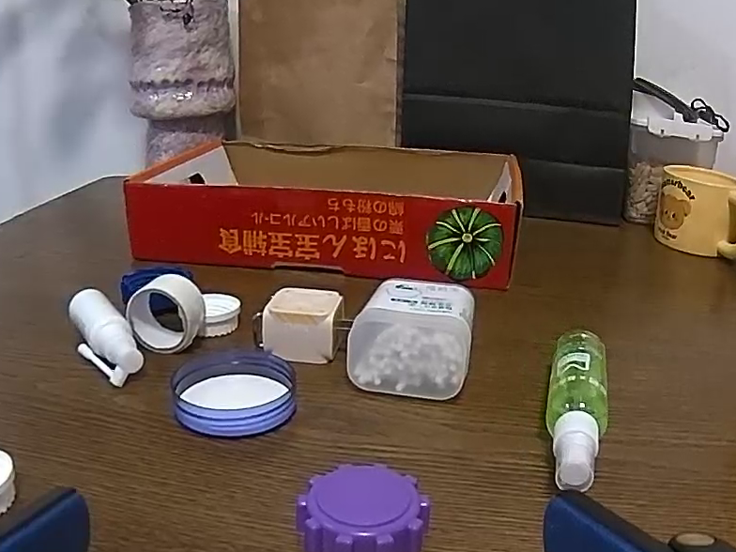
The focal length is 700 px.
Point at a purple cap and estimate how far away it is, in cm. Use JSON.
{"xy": [363, 516], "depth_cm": 26.5}
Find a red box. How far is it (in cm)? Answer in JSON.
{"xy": [321, 229], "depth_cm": 54.8}
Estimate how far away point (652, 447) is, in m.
0.334
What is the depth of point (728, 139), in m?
0.757
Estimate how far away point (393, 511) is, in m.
0.268
